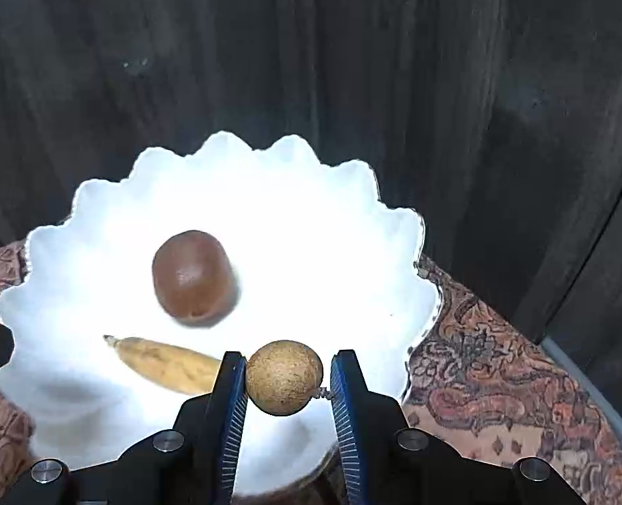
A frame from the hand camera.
Query: For my depth test, please say which of point x=515, y=77 and point x=363, y=48 is the farther object.
Result: Point x=363, y=48
Query: Ranking point x=439, y=360 and point x=43, y=200 by distance from the camera, which comes out farther?
Result: Point x=43, y=200
Query: What's nearer the camera in this picture, point x=45, y=374 or point x=520, y=340?
Result: Point x=45, y=374
